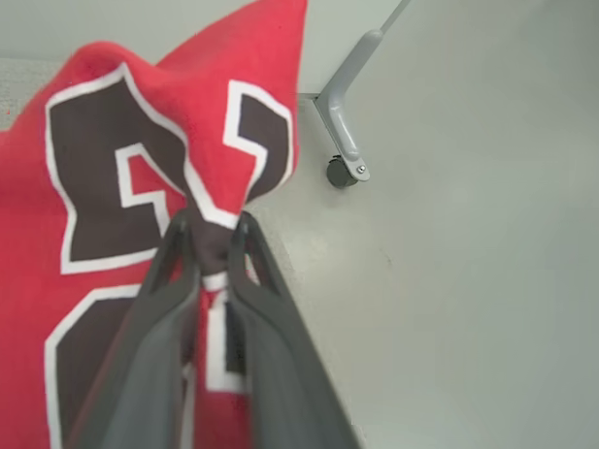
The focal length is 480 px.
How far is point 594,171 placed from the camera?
60.25 inches

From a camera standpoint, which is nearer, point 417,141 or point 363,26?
point 363,26

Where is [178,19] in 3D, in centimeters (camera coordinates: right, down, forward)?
(-16.9, -29.5, 65.2)

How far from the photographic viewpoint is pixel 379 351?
2.826ft

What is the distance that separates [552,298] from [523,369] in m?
0.22

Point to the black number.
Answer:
[98,176]

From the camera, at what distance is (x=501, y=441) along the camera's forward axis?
0.90 meters

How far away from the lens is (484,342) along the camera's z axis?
1.00 metres

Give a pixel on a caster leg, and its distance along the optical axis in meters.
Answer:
(342, 175), 0.971 meters

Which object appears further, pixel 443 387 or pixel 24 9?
pixel 443 387

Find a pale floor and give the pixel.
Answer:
[497, 176]

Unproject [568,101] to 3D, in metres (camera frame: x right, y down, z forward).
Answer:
(0.860, -0.405, 1.713)

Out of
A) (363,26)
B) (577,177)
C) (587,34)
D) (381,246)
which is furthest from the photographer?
(587,34)

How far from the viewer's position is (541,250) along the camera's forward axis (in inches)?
48.08

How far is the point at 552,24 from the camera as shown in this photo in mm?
2048

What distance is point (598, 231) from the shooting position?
136.8cm

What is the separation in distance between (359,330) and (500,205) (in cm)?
57.0

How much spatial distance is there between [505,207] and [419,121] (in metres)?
0.28

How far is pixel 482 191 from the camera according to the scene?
1.24m

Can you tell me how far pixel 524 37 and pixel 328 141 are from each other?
3.892ft
